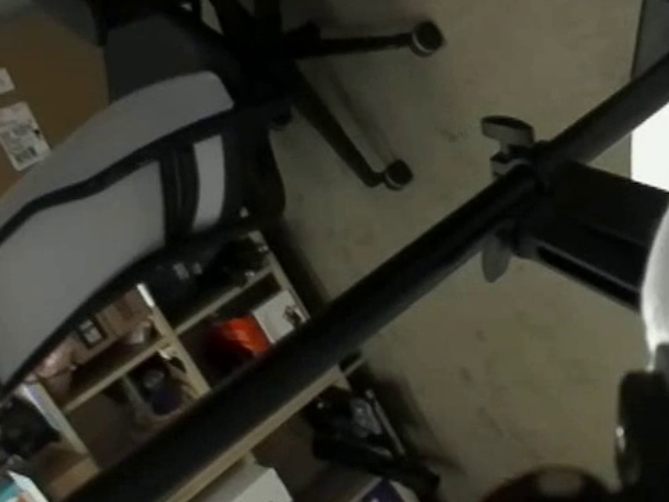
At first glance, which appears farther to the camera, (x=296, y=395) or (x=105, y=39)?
(x=105, y=39)

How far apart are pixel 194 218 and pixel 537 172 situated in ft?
4.259

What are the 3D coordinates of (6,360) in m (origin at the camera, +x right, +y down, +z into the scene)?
(-0.486, 0.168, 1.648)

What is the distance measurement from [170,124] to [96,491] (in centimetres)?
126.1

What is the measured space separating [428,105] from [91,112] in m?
0.818

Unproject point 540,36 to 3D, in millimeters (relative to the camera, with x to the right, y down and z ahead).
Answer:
(383, -400, 1891)

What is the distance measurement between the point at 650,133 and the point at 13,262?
1037mm

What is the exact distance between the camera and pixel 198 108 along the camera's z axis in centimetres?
170.6

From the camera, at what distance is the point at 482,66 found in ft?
6.730

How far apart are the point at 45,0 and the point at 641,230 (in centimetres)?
140.8

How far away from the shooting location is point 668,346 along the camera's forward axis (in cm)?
15.9

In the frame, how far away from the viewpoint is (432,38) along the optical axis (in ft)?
6.864

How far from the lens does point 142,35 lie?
5.604ft

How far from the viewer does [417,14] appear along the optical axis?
2.122 metres

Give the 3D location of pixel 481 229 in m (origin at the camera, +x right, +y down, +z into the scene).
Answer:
(0.080, -0.012, 0.550)

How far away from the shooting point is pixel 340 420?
4.670 metres

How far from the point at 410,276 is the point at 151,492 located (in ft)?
0.542

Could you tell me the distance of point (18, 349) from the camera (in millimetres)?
1666

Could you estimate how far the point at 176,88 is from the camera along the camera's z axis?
1695 millimetres

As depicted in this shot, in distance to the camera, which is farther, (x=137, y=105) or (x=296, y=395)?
(x=137, y=105)
